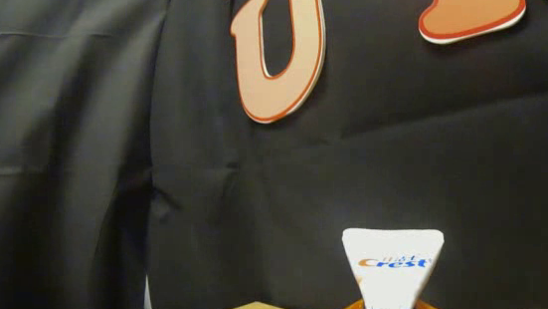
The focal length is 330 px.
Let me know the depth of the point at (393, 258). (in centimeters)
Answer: 14.8 cm
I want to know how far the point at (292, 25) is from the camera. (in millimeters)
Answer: 456 mm
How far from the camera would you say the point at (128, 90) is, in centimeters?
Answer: 73.8 cm
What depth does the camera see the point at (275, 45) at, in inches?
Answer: 19.1 in
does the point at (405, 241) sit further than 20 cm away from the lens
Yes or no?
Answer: no
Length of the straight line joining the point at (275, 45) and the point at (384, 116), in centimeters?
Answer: 24.8 cm
